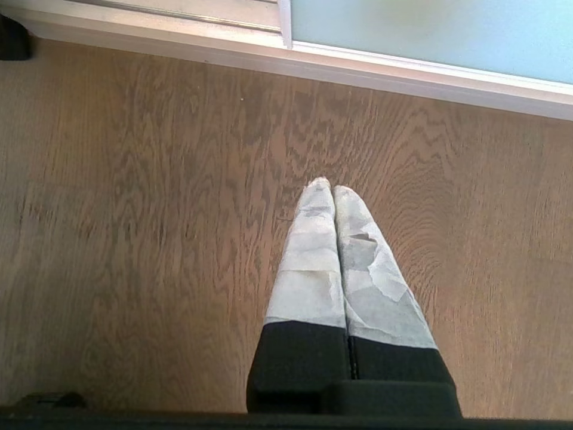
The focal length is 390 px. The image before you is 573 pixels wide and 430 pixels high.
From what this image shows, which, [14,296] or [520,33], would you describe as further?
[14,296]

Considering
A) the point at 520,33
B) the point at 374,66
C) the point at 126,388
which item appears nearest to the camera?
the point at 520,33

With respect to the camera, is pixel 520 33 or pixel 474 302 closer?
pixel 520 33

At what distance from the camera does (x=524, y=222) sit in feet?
1.936

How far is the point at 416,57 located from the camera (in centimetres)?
49.8

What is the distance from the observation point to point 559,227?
590 mm

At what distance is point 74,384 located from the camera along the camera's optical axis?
0.597 metres

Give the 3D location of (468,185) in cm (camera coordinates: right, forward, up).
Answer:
(28.3, 59.0, 4.6)

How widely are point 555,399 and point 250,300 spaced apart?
504 mm

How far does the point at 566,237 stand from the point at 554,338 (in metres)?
0.160

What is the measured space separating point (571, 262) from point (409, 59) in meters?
0.409

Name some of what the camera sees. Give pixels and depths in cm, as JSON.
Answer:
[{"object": "door", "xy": [477, 41], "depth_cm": 44.1}]

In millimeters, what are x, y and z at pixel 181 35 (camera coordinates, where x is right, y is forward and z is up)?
(-145, 534, 248)

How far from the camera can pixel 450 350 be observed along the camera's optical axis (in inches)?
23.16

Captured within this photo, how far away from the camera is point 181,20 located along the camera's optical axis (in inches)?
20.92

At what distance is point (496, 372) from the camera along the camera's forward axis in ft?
1.932

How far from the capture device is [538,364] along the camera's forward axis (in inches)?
23.19

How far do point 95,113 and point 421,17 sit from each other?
0.484m
